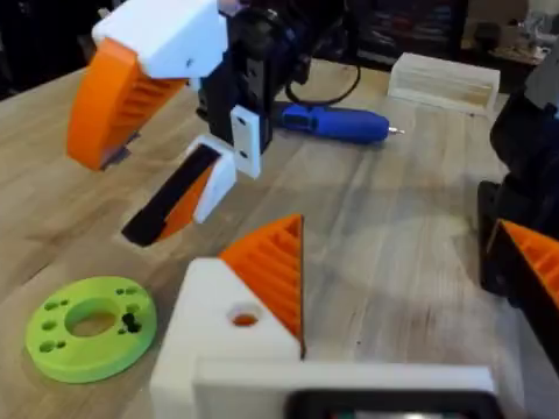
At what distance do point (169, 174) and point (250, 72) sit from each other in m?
0.282

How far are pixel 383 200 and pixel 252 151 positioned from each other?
243 millimetres

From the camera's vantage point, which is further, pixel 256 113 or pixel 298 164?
pixel 298 164

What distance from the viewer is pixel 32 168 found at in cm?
51.3

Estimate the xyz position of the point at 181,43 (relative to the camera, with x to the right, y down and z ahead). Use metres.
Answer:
(-0.048, -0.081, 0.210)

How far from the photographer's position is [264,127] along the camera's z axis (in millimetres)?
305

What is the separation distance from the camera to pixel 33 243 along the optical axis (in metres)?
0.411

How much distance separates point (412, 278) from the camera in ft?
1.314

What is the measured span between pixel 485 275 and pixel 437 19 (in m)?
1.479

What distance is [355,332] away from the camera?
0.347 meters

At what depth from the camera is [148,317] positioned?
12.88 inches

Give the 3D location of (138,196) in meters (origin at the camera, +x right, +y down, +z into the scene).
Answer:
(-0.158, -0.015, 0.483)

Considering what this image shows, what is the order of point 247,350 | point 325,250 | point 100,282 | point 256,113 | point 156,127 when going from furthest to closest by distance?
point 156,127, point 325,250, point 100,282, point 256,113, point 247,350

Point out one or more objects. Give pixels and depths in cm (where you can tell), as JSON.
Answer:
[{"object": "pale wooden box", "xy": [447, 80], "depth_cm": 74.7}, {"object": "blue screwdriver", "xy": [334, 120], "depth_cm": 59.7}, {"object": "flat green ring", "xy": [91, 326]}]

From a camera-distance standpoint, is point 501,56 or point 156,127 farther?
point 501,56

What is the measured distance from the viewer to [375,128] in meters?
0.595

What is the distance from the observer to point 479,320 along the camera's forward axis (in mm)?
364

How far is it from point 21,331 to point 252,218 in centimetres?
22.8
